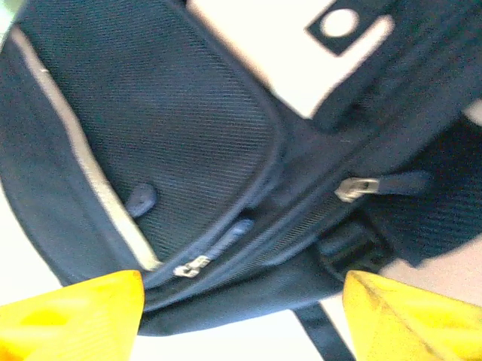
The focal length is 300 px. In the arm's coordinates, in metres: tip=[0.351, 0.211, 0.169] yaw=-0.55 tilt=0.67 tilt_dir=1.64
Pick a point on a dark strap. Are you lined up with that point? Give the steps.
Dark strap: pixel (325, 338)
Where the gripper would land if lowered straight down: (297, 251)
Offset right in the image ~ 0.000 m
Offset up in the image ~ -0.079 m
Image right, in the arm's axes = (cos(yaw), sin(yaw)) = (cos(-0.55), sin(-0.55)) = (0.853, -0.523)
Image up, in the arm's axes = (-sin(yaw), cos(yaw)) = (0.523, 0.853)
Move = offset right * image right + offset up * image up = 0.000 * (0.853, -0.523) + (-0.079) * (0.523, 0.853) = (-0.041, -0.067) m
New position = tip + move = (0.351, 0.211) + (-0.041, -0.067) = (0.310, 0.144) m
Distance to move = sqrt((-0.041)**2 + (-0.067)**2) = 0.079 m
Lined up (within 0.02 m)? 0.079 >= 0.02, so no
